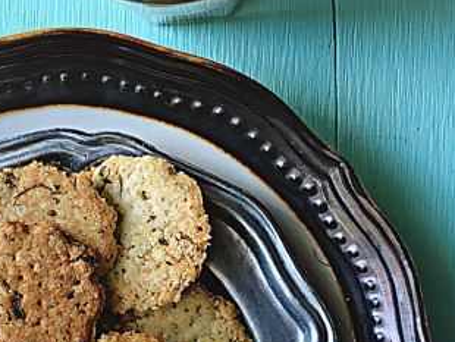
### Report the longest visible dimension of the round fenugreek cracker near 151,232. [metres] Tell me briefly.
Roughly 0.045 meters at its longest.

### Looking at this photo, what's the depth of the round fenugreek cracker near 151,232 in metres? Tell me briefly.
Roughly 0.462 meters.

